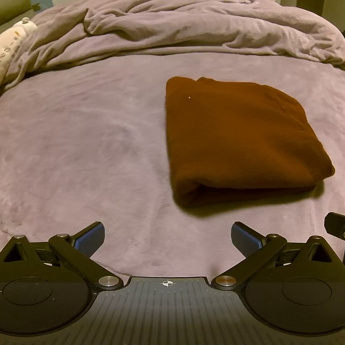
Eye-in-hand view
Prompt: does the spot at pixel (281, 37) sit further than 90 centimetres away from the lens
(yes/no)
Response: No

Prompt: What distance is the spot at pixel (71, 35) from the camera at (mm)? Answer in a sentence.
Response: In camera coordinates, the spot at pixel (71, 35) has a depth of 517 millimetres.

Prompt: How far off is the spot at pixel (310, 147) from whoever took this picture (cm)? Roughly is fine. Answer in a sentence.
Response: In camera coordinates, the spot at pixel (310, 147) has a depth of 21 centimetres.

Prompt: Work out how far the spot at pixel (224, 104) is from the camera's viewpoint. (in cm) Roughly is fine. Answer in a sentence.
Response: Seen from the camera, the spot at pixel (224, 104) lies at a depth of 27 centimetres.

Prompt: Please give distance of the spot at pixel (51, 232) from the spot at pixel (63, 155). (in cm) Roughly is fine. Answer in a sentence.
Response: The direct distance between the spot at pixel (51, 232) and the spot at pixel (63, 155) works out to 14 centimetres.

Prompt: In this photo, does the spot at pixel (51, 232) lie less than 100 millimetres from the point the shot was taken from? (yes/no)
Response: No

